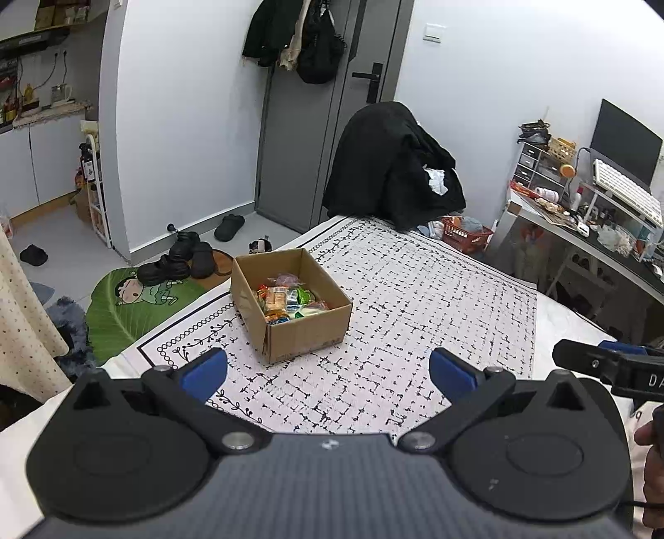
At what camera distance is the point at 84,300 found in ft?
3.44

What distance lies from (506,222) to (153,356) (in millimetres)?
979

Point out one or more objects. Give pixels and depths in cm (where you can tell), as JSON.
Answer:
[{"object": "red basket", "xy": [464, 238], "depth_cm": 91.3}, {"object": "patterned cloth", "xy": [415, 299], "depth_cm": 69.2}, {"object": "brown cardboard box", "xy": [305, 331], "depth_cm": 48.2}, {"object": "green mat", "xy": [137, 307], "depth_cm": 109.3}, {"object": "cluttered desk", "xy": [589, 224]}]

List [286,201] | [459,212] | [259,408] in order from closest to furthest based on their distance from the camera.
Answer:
[259,408], [459,212], [286,201]

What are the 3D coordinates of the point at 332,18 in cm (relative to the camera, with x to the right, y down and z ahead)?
(1.9, -129.2, 114.4)

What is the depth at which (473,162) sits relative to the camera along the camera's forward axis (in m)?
1.16

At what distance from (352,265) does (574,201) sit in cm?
93.8

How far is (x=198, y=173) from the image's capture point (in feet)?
4.76

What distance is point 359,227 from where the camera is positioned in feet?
3.05

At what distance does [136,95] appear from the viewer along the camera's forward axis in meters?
0.94

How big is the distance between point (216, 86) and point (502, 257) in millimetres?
1570

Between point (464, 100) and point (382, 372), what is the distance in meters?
1.16

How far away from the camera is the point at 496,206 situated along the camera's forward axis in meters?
1.17

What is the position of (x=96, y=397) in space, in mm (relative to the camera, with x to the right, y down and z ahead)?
(-72, 38, 70)

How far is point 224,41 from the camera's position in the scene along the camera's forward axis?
44.31 inches

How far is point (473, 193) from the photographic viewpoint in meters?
1.21

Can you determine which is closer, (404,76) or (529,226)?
(529,226)

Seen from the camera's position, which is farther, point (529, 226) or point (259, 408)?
point (529, 226)
